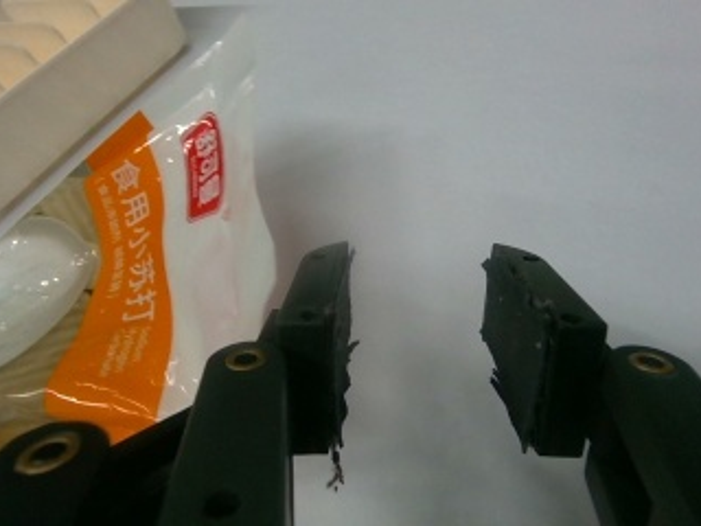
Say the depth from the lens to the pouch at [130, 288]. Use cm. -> Approx. 18.6 cm
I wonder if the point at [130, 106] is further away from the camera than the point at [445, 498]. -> Yes
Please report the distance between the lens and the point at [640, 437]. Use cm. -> Approx. 5.6 cm
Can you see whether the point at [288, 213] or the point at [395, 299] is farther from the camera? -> The point at [288, 213]
